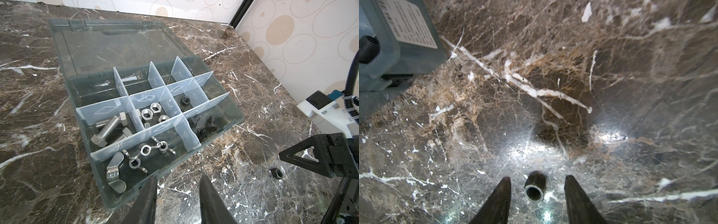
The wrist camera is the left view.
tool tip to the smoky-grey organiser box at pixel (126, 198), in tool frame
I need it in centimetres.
6.3 to the left; 7.2 down; 3.1 forward

